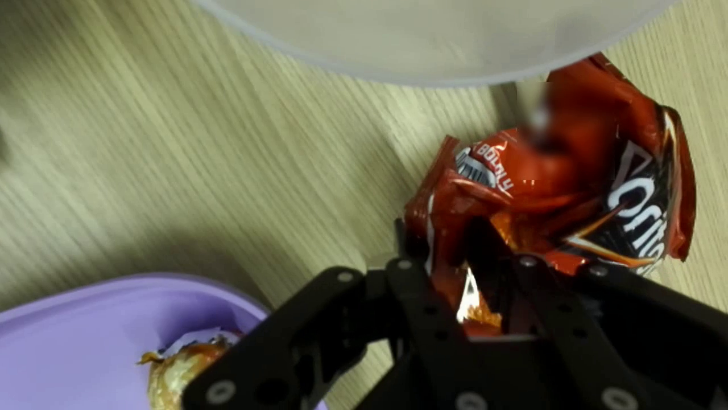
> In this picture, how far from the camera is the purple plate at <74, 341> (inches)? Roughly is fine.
7 inches
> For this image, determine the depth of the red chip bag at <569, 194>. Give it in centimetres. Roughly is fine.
15 centimetres
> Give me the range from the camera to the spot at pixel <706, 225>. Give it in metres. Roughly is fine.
0.24 metres
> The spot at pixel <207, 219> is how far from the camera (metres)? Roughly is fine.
0.19 metres
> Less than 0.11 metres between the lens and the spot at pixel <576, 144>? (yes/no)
no
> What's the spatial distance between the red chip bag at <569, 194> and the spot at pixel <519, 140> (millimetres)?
26 millimetres
